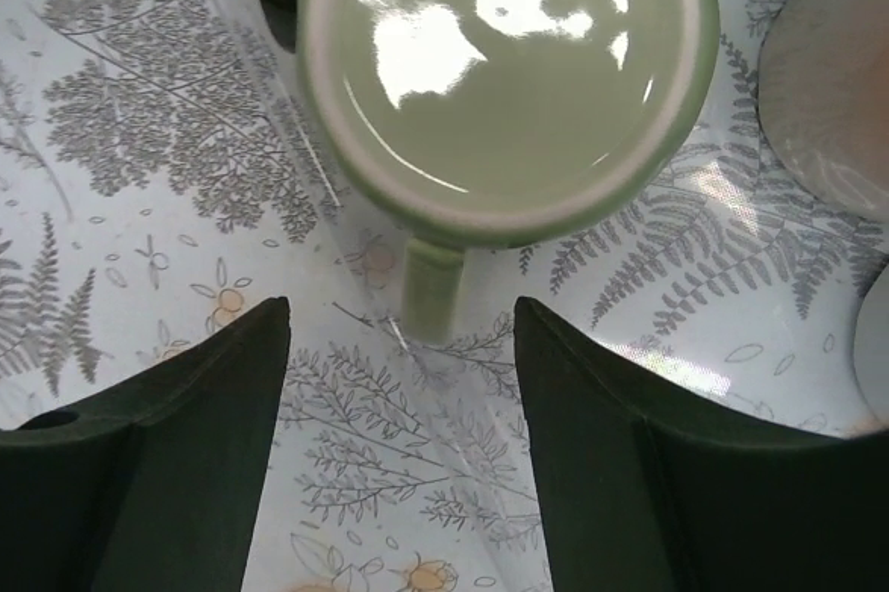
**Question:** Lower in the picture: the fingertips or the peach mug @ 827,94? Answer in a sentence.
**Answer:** The fingertips are lower in the picture.

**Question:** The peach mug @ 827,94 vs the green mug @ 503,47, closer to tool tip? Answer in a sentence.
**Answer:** The jaws are nearer to one of the peach mug @ 827,94 and the green mug @ 503,47, namely the green mug.

